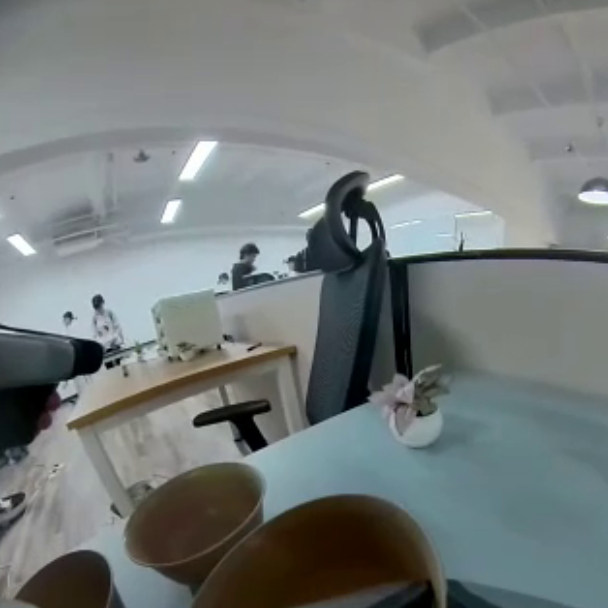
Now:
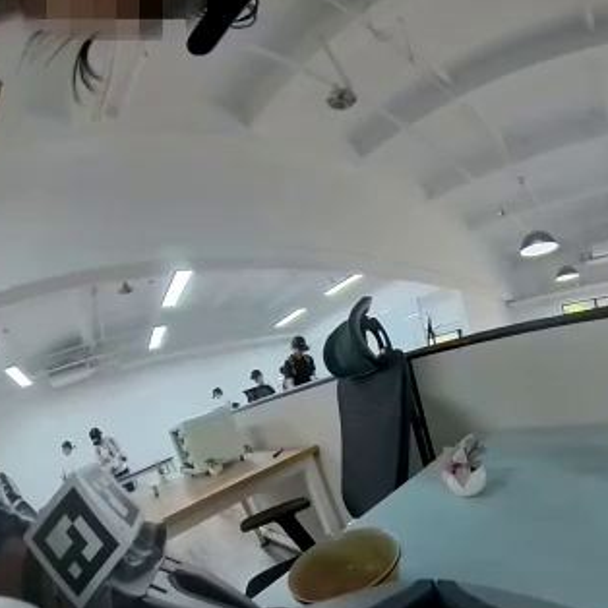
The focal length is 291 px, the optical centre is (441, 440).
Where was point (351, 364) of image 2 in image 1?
[331, 255]
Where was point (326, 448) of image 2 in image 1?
[303, 350]
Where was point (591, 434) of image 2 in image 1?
[600, 410]
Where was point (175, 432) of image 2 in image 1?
[153, 310]
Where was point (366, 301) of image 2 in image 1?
[356, 180]
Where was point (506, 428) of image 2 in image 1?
[499, 374]
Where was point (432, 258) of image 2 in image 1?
[482, 177]
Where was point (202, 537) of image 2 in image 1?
[181, 422]
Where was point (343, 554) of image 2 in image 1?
[212, 490]
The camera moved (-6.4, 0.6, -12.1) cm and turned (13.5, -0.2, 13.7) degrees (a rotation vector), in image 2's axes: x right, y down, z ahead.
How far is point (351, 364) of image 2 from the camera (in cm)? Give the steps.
Match in image 1: (331, 255)
Lens distortion: too large to triangulate
Estimated depth ≈ 75.0 cm
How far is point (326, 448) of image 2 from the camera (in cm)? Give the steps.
Match in image 1: (303, 350)
Lens distortion: too large to triangulate
Estimated depth ≈ 116.5 cm
